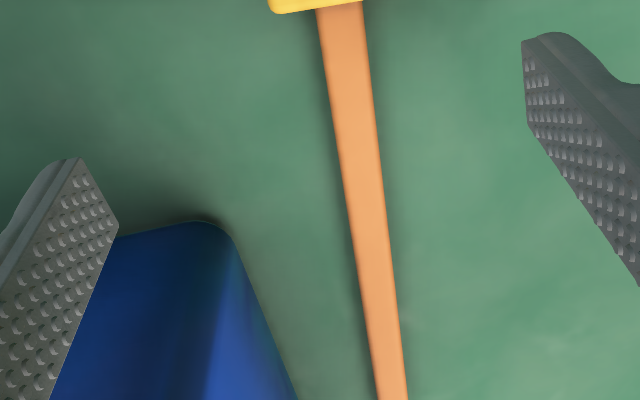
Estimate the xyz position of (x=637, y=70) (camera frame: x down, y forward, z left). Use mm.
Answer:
(-37, 173, -90)

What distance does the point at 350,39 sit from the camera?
0.15 meters

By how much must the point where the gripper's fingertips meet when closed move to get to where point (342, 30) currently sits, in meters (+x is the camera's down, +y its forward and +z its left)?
(-0.029, 0.008, -0.010)

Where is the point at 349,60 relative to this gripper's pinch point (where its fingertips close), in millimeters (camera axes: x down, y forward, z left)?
(-22, 13, -12)

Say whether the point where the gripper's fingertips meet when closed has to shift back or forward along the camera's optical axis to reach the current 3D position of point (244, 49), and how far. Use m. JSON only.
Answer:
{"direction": "forward", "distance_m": 0.020}

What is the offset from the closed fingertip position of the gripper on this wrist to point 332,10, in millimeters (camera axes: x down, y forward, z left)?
(-33, 6, -7)

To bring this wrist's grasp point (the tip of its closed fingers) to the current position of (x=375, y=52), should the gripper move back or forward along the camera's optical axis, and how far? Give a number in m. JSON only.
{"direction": "forward", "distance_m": 0.021}

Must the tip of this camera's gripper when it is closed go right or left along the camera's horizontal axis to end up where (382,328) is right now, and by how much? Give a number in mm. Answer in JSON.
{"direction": "right", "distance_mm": 26}

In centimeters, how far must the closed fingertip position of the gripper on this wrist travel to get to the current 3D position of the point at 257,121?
3.6

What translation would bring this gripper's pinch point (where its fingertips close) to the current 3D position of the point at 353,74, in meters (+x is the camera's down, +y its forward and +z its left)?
(-0.019, 0.015, -0.013)

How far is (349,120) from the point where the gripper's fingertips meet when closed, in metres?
0.03

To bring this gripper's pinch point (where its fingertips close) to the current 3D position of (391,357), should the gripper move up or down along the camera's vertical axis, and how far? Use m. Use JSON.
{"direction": "down", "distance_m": 0.072}

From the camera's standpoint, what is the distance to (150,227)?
0.646 ft

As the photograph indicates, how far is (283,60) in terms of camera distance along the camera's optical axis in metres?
0.17

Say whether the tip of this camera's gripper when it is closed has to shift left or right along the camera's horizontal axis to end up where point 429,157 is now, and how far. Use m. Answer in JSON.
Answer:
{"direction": "right", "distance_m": 0.038}

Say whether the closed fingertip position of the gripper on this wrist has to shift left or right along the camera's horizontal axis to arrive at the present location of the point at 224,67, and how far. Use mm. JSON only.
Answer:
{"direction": "left", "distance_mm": 22}

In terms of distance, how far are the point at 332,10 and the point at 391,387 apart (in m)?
0.15

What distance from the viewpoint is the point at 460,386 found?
0.25m
